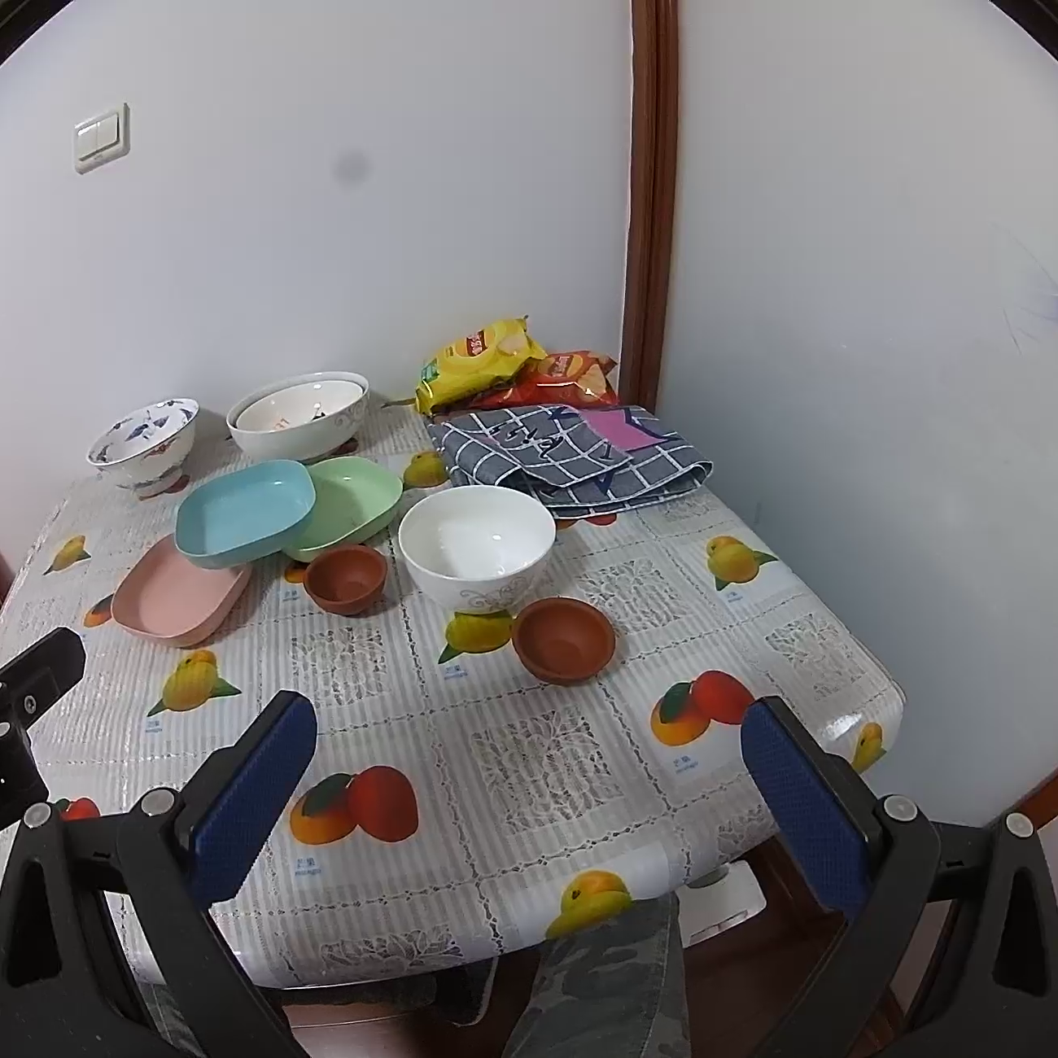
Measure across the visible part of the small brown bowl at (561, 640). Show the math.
Actual size ~ 7.3 cm
Opposite edges: (512, 640), (614, 640)
Size in the image = 614 - 512 = 102 px
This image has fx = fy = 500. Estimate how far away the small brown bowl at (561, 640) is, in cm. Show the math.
Depth = focal length * actual size / size in the image = 500 * 7.3 / 102 = 35.8 cm
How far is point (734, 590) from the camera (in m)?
0.43
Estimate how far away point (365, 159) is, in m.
0.50
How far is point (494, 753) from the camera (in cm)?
31.0
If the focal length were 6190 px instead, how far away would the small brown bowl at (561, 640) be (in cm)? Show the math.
Depth = focal length * actual size / size in the image = 6190 * 7.3 / 102 = 443.0 cm
